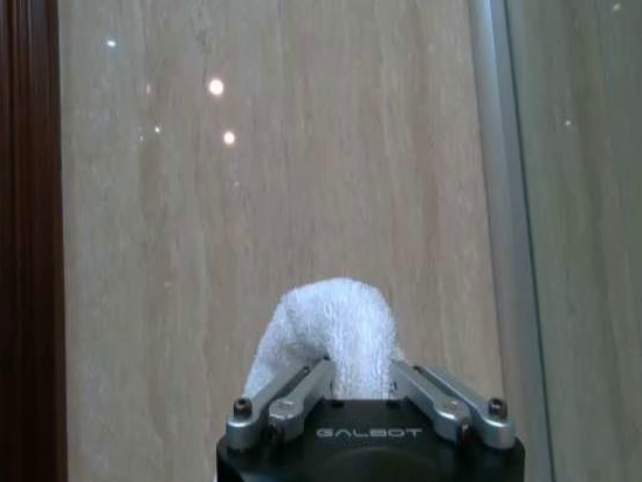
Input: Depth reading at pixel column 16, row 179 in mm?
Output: 393 mm.
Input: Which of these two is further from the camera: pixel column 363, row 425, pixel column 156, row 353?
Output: Pixel column 156, row 353.
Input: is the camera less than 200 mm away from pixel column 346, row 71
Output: No.
